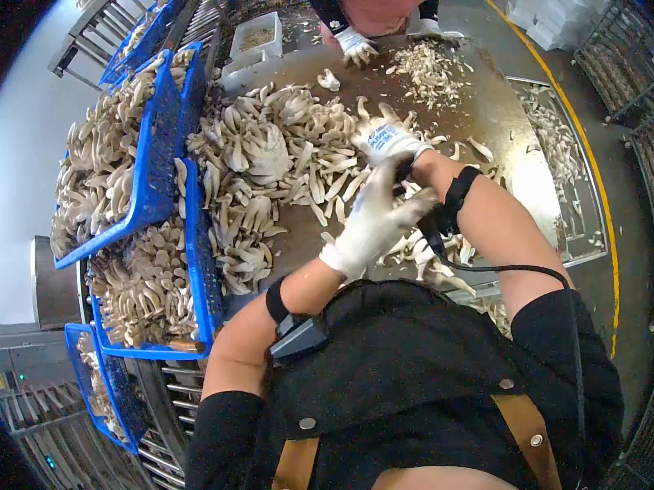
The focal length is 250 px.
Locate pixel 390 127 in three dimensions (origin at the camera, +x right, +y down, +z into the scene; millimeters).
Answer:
(97, -188, 360)

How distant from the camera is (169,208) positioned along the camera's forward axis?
0.494 metres

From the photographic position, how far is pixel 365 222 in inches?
10.48

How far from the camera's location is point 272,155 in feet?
1.818

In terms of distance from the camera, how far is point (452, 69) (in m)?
0.587

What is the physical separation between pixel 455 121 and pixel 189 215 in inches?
28.28

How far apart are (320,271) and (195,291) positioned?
1.096 ft

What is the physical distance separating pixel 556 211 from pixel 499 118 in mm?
323

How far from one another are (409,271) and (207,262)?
0.498 m

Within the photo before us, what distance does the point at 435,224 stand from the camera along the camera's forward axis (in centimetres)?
28.4

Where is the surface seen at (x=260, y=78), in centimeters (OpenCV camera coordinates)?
(-24.8, -59.1, 72.7)

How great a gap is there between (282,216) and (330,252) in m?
0.376

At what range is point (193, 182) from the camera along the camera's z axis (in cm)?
51.6

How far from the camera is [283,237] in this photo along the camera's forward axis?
2.070ft

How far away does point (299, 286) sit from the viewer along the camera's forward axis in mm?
277

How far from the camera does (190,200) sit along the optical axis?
513 mm

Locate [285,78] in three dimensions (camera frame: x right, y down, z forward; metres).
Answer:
(-0.152, -0.559, 0.702)
